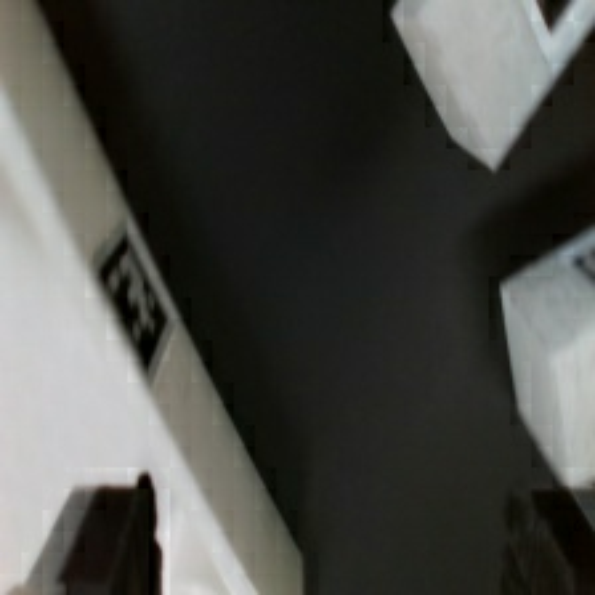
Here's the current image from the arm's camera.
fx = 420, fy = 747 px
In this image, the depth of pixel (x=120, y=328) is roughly 114 mm.
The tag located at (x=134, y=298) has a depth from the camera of 123 mm.
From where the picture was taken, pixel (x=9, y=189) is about 127 mm away.
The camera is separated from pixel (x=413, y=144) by 133 mm.
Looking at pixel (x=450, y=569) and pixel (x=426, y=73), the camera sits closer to pixel (x=426, y=73).
